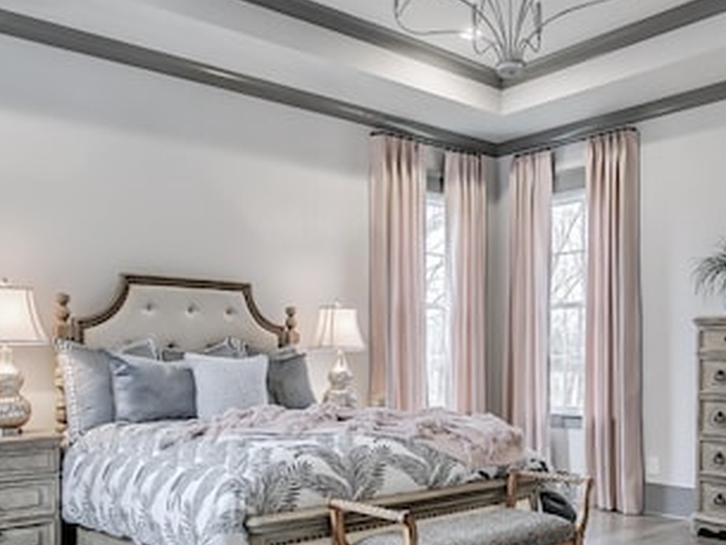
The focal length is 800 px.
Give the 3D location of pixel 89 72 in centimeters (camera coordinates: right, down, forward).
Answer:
(-161, -117, 498)

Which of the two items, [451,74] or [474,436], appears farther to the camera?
[451,74]

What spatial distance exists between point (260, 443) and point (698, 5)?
379 centimetres

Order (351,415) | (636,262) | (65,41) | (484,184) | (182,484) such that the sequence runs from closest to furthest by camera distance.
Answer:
1. (182,484)
2. (351,415)
3. (65,41)
4. (636,262)
5. (484,184)

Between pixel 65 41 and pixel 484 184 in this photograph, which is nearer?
pixel 65 41

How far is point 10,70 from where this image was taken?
471cm

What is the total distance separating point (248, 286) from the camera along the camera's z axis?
18.1 feet

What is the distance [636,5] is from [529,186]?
6.40 ft

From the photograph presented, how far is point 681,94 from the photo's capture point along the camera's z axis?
562 centimetres

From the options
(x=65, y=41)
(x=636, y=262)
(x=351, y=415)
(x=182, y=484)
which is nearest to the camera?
(x=182, y=484)

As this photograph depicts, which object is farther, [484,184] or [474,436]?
[484,184]

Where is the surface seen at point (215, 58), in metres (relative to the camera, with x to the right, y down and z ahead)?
(-0.92, -1.34, 5.26)

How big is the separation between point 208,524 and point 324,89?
3.68 meters

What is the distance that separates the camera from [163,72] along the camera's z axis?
5261mm

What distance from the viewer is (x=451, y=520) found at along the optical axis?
311 cm

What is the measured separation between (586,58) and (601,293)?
67.0 inches

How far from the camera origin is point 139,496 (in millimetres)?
3420

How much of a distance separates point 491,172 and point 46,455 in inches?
175

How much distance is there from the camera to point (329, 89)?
5.76 meters

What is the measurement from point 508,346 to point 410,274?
1140 mm

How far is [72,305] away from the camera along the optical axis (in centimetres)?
480

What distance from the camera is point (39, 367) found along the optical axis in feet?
15.3

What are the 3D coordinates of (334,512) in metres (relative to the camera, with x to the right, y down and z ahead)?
(-0.10, 0.90, 2.91)
